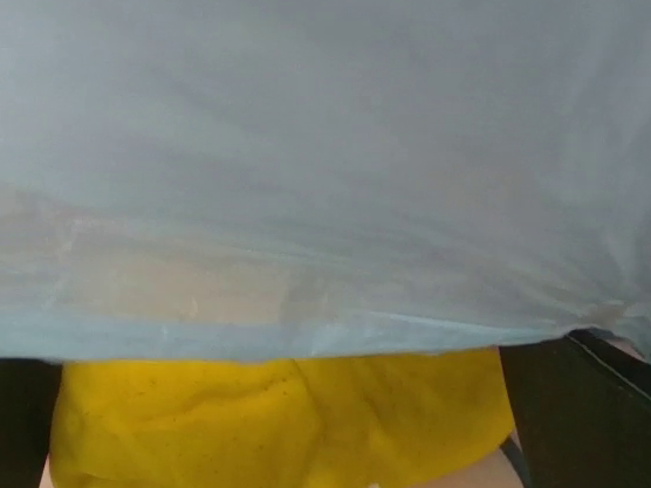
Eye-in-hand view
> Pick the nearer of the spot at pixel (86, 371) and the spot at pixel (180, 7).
the spot at pixel (86, 371)
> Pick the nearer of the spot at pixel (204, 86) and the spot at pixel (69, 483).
the spot at pixel (69, 483)
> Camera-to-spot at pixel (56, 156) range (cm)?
16.8 cm
